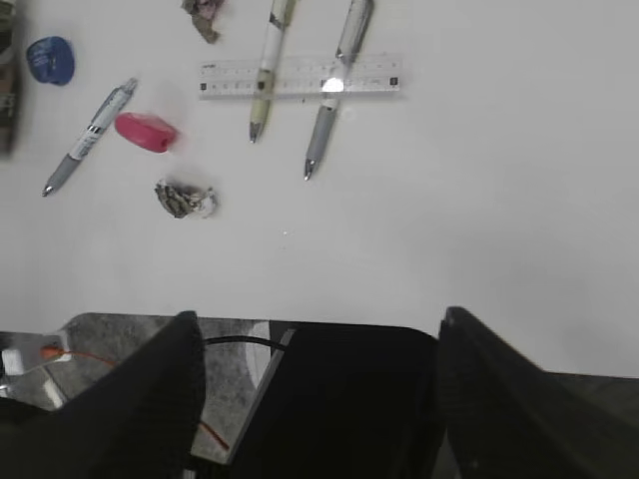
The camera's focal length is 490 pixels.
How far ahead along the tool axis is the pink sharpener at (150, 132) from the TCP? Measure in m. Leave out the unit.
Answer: 0.281
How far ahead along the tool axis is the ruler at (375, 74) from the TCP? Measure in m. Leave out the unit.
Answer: 0.246
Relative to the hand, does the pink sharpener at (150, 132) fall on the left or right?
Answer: left
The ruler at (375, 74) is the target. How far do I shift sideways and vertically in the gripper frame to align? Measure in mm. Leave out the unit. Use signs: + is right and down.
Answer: 45, -25
